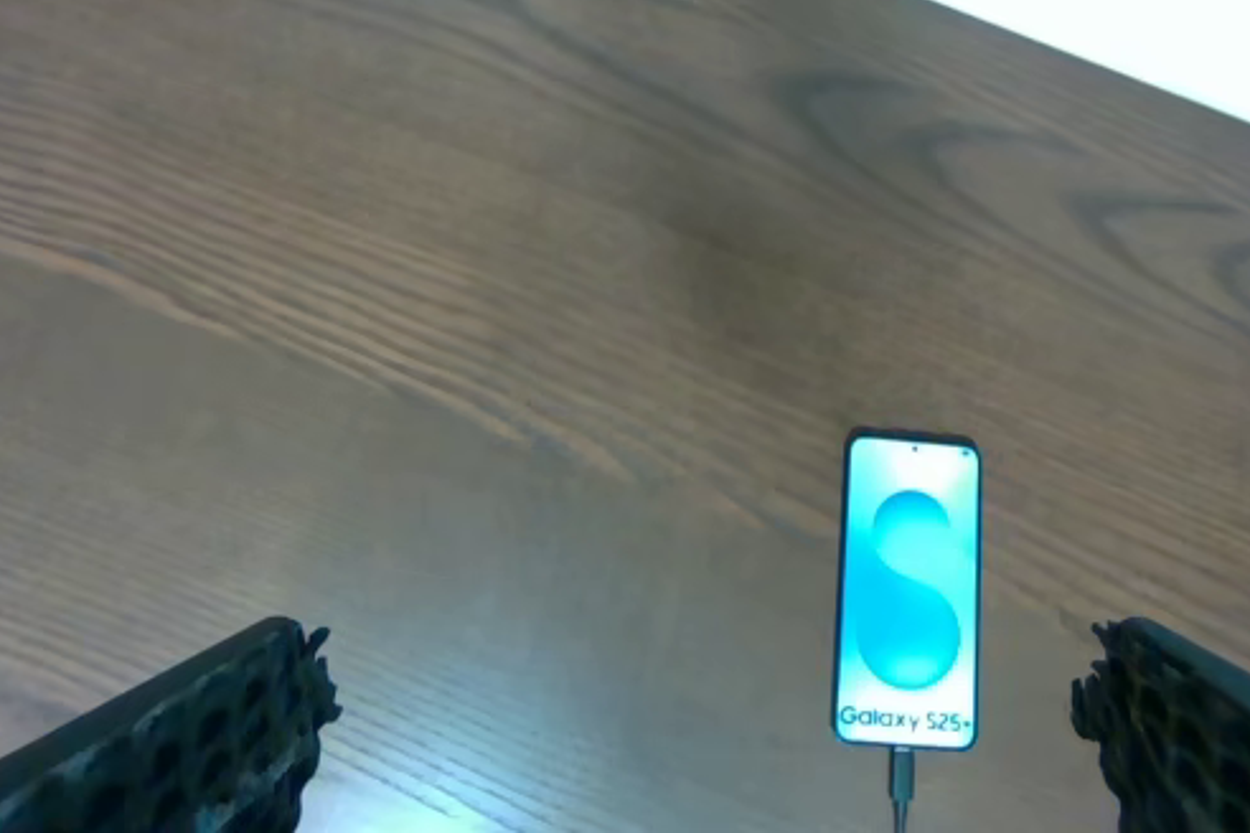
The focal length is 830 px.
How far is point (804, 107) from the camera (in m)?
0.497
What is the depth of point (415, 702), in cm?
40.5
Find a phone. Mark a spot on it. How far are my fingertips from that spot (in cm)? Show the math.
Where the fingertips would meet: pixel (691, 668), depth ≈ 9.5 cm
Phone: pixel (910, 491), depth ≈ 44.4 cm
Ahead = object depth - fingertip depth = 44.4 - 9.5 = 34.9 cm
Right of the fingertips ≈ 11.4 cm
Down from the fingertips ≈ 2.8 cm
Total distance = sqrt(ahead^2 + right^2 + down^2) = sqrt(34.9^2 + 11.4^2 + 2.8^2) = 36.8 cm
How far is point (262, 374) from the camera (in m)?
0.431
